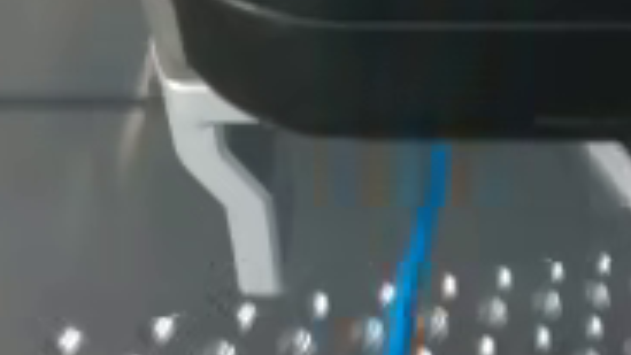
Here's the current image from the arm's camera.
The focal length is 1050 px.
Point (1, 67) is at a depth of 264 mm.
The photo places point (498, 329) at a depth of 264 mm.
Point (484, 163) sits 314 mm from the camera.
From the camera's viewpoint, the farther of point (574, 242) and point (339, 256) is point (574, 242).
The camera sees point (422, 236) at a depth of 278 mm.
